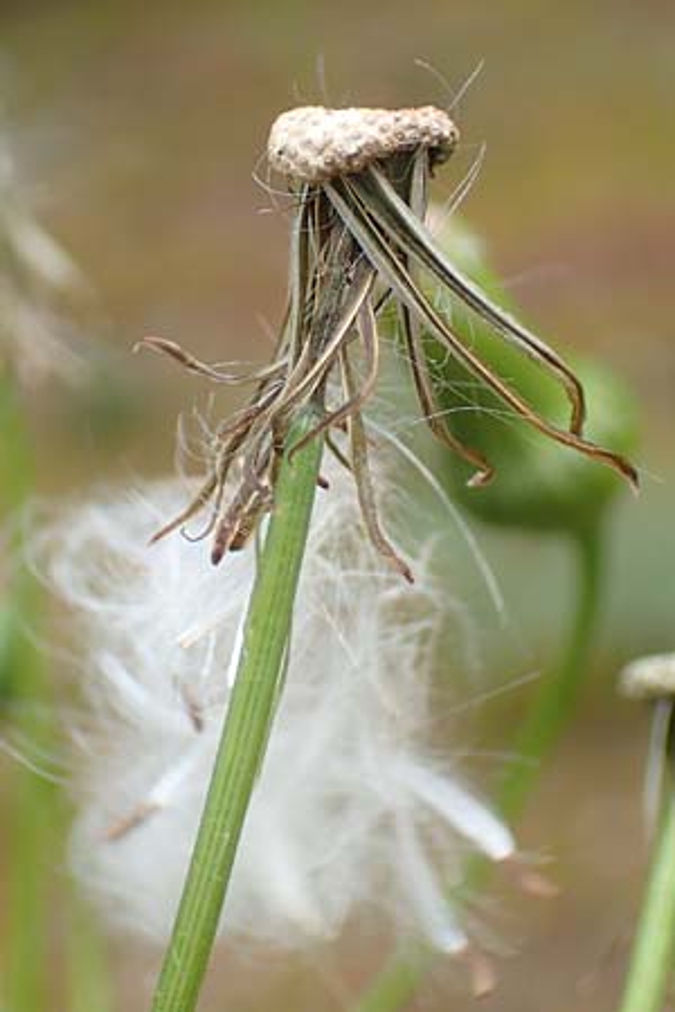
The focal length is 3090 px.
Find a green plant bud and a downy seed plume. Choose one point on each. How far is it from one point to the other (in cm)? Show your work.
Green plant bud: at (507, 437), depth ≈ 13.2 cm
Downy seed plume: at (322, 734), depth ≈ 14.3 cm
Offset in the image plane ≈ 1.6 cm
Depth offset = 14.3 - 13.2 = 1.1 cm
Distance = √(offset in the image plane² + depth offset²) = √(1.6² + 1.1²) = 1.9 cm
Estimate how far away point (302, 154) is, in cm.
10.5
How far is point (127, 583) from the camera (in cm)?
14.4
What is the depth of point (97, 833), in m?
0.152
